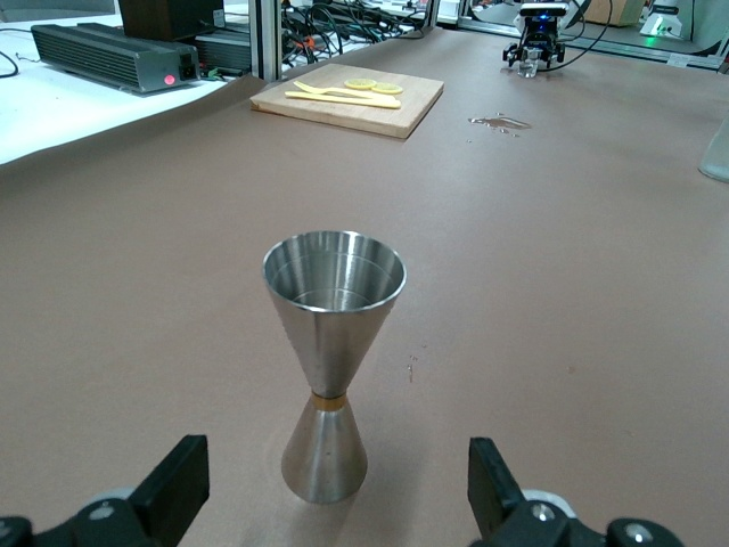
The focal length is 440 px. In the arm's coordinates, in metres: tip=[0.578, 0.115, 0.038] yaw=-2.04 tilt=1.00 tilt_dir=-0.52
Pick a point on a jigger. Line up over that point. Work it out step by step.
Jigger: at (332, 360)
Where the gripper would land: (336, 511)
Gap right in the picture ~ -0.004 m
Gap up in the picture ~ 0.010 m
Picture right, in the arm's axes = (cos(yaw), sin(yaw)) = (cos(-2.04), sin(-2.04)) = (-0.452, -0.892)
Picture up, in the arm's axes = (-sin(yaw), cos(yaw)) = (0.892, -0.452)
Move = gap right * picture right + gap up * picture up = -0.004 * (-0.452, -0.892) + 0.010 * (0.892, -0.452) = (0.011, -0.001) m
New position = tip + move = (0.578, 0.115) + (0.011, -0.001) = (0.589, 0.114) m
Distance to move = sqrt(0.011**2 + (-0.001)**2) = 0.011 m
Already lined up (within 0.02 m)? 0.011 < 0.02, so yes
